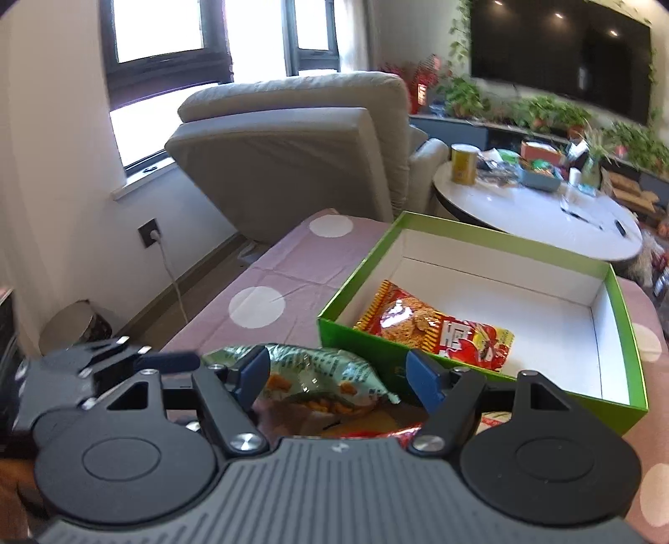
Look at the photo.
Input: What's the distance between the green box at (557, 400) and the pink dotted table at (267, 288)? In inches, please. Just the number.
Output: 13.4
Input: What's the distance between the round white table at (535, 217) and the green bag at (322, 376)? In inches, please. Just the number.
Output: 30.4
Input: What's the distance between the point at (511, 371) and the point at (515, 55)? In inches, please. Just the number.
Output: 96.6
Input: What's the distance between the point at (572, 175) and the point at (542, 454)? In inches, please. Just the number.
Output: 50.0
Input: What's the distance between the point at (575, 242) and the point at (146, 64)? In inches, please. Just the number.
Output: 57.8
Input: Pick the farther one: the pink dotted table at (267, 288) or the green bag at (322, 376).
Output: pink dotted table
